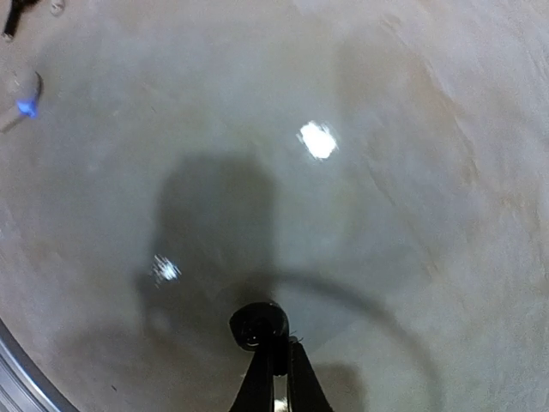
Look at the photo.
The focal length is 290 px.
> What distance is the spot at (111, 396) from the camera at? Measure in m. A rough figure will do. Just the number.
0.10
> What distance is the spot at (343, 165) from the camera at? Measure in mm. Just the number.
92
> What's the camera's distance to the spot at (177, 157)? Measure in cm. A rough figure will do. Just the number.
9
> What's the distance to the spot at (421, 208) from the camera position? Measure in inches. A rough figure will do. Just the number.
4
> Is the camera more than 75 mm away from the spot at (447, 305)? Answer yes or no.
Yes.
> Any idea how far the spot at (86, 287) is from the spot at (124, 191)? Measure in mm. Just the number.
42
